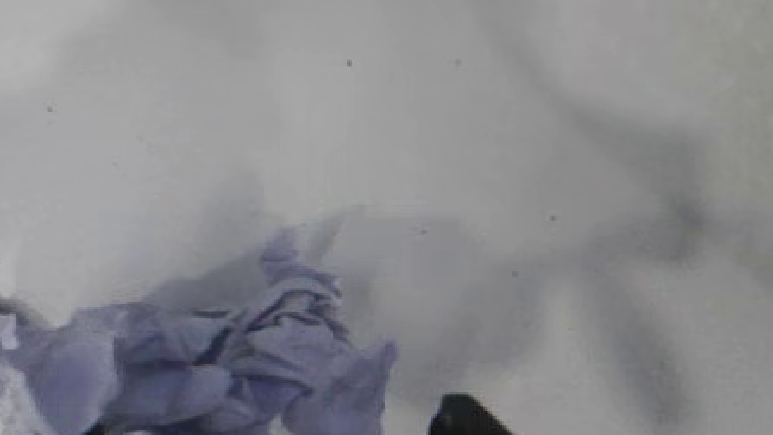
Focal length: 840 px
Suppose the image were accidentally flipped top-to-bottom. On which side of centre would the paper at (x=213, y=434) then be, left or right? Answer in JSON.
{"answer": "left"}
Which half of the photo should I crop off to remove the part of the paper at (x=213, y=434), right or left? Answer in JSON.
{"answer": "left"}
